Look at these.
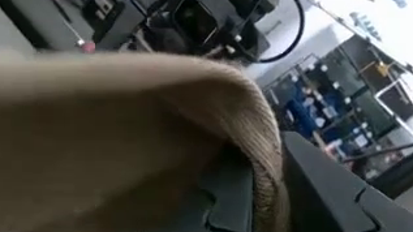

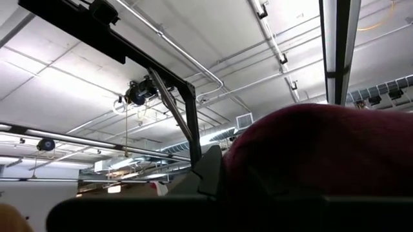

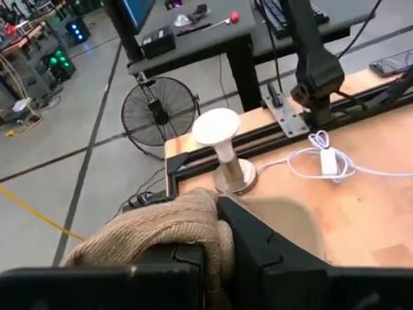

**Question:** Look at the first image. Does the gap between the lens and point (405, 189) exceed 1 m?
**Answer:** No

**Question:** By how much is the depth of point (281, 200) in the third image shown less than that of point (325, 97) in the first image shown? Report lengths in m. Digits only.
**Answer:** 4.687

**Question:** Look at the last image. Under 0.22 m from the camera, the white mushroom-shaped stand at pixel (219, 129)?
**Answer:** No

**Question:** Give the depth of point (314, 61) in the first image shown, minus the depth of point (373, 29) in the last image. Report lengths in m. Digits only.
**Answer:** 2.732

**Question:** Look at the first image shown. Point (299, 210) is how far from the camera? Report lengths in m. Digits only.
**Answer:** 0.083

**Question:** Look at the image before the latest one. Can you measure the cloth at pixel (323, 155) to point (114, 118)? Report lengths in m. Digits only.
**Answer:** 3.845

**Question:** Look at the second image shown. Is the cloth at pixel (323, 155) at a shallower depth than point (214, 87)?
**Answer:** Yes

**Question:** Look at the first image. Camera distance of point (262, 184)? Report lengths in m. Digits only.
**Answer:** 0.088

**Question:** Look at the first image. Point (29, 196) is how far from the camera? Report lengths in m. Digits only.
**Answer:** 0.115

